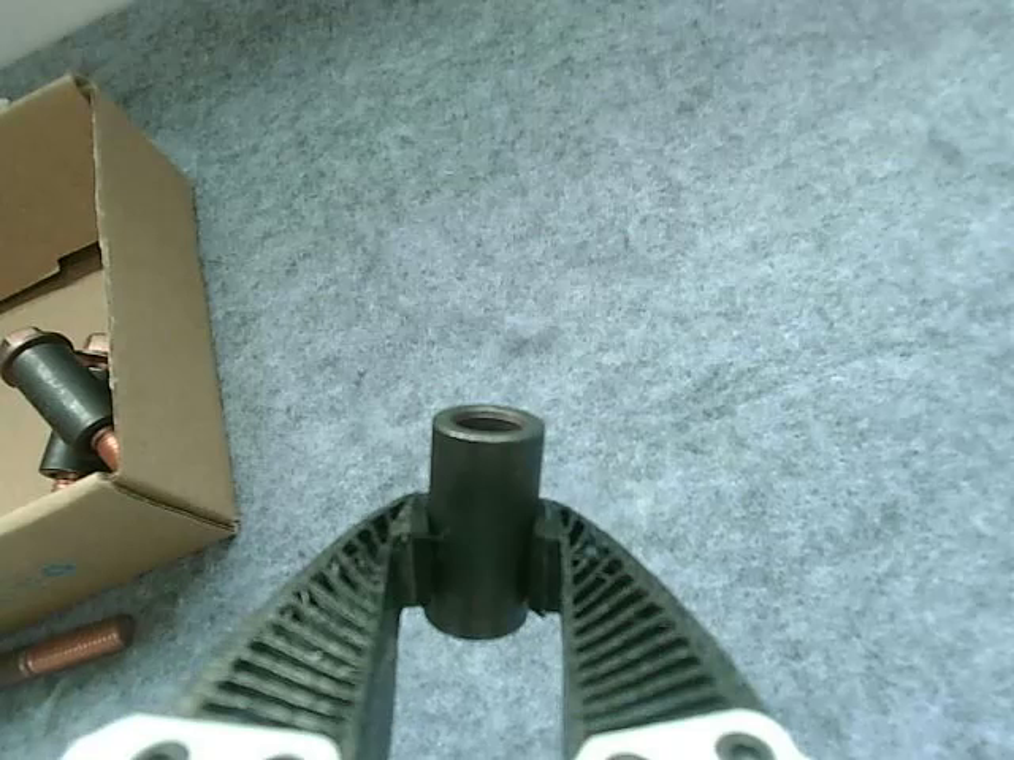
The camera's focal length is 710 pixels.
1. Looking at the picture, what's the actual width of the upright black sleeve? Tell me briefly.
Close to 1.7 cm.
2. Give the true size of the upright black sleeve along its longest axis. Tell me briefly.
Around 3.8 cm long.
3. which one is more distant the upright black sleeve or the box
Answer in a sentence.
The box, it's more distant.
4. I'd like to know the distance between the box near [152, 317] and the upright black sleeve near [487, 458]. Answer in a sentence.
I get 14.6 cm.
